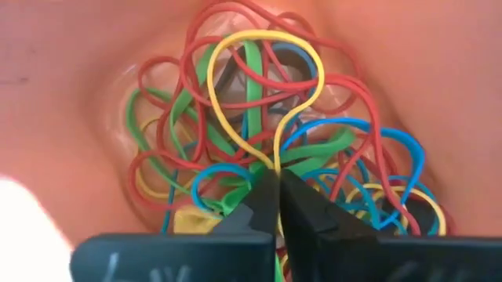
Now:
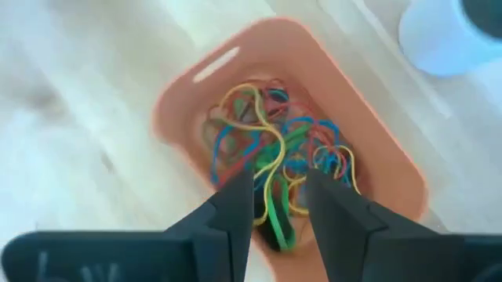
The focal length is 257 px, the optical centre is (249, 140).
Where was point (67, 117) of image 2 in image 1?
out of view
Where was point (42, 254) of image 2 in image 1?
on the gripper
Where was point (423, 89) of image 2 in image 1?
out of view
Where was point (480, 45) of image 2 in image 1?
out of view
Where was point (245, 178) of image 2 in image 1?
on the gripper
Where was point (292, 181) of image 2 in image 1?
hidden
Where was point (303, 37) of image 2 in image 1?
out of view
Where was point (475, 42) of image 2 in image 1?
out of view
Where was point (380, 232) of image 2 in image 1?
on the gripper
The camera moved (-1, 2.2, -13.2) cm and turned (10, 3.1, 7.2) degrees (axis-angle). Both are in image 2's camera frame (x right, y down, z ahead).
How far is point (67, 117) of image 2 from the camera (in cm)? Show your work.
Match in image 1: out of view, so can't triangulate
Depth by eye ≈ 24.7 cm
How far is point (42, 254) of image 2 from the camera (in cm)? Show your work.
Match in image 1: it moves with the camera, so can't triangulate
Depth by eye ≈ 3.4 cm
